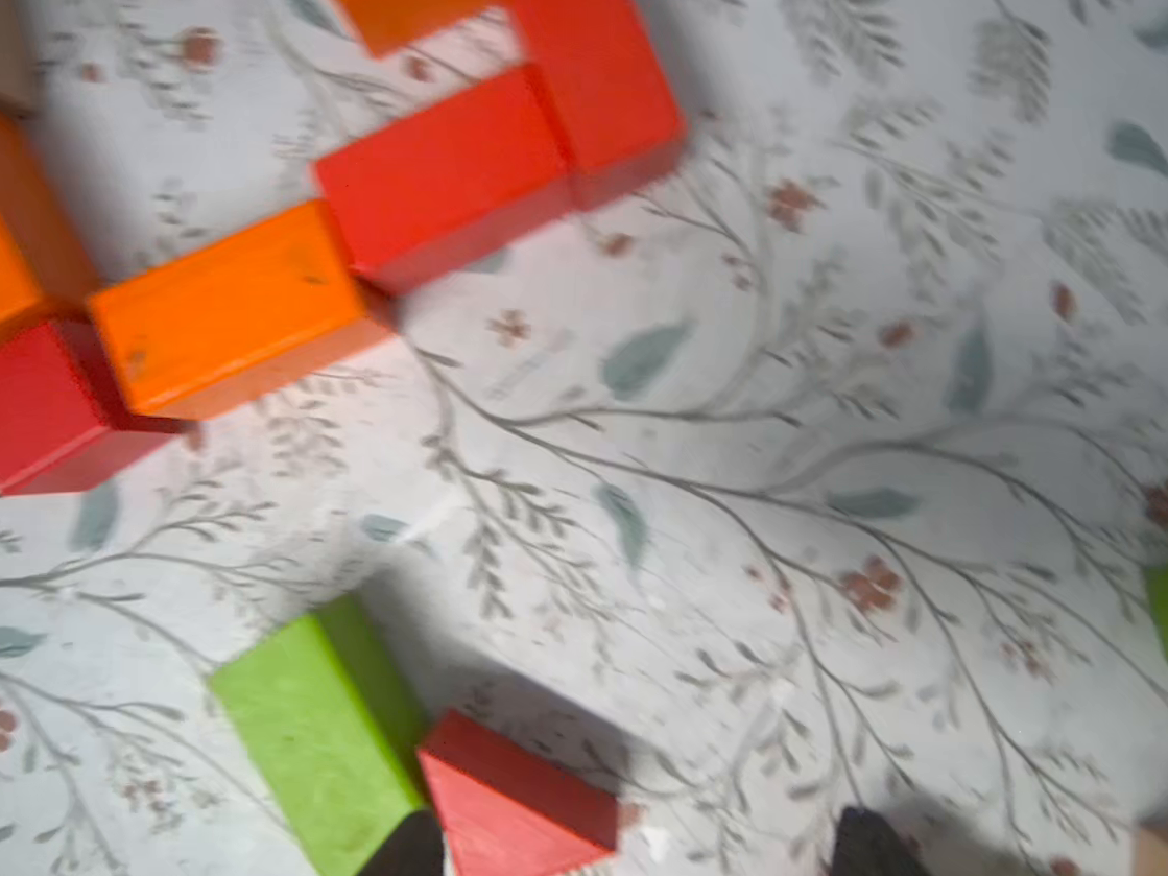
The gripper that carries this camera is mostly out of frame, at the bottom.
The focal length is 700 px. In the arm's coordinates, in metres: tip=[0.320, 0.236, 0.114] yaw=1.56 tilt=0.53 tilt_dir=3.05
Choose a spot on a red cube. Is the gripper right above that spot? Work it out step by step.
Red cube: at (38, 403)
Spot straight below the gripper: (638, 669)
Offset right in the picture ≈ -0.145 m
Offset up in the picture ≈ 0.066 m
Picture right, in the arm's axes = (cos(yaw), sin(yaw)) = (cos(1.56), sin(1.56)) = (0.011, 1.000)
Picture up, in the arm's axes = (-sin(yaw), cos(yaw)) = (-1.000, 0.011)
Move = offset right × picture right + offset up × picture up = -0.145 × (0.011, 1.000) + 0.066 × (-1.000, 0.011) = (-0.068, -0.144) m
New position = tip + move = (0.320, 0.236) + (-0.068, -0.144) = (0.252, 0.092) m
Length of the move = √((-0.068)² + (-0.144)²) = 0.159 m
Lined up (within 0.02 m)? 0.159 ≥ 0.02, so no
